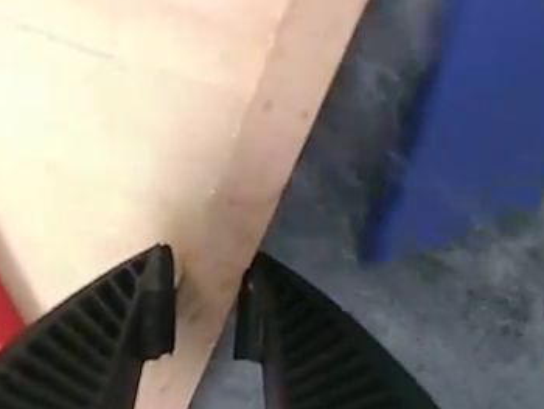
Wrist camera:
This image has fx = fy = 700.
In this picture, how far from the camera is pixel (481, 215)?
A: 332mm B: 216mm C: 141mm D: 511mm
Answer: C
Range to pixel (348, 206)?
A: 82mm B: 255mm C: 144mm D: 449mm
Answer: C
If I drew a straight line from pixel (134, 213) to pixel (468, 33), how long would it be?
A: 114mm B: 183mm C: 71mm
Answer: C
depth from camera for pixel (98, 109)
A: 131mm B: 62mm C: 275mm D: 578mm
Answer: A
How far off is pixel (468, 33) from whoever took this picture?
A: 207mm B: 128mm C: 334mm
Answer: B
how far between pixel (481, 215) and pixel (252, 136)
A: 29mm B: 48mm C: 18mm
Answer: B
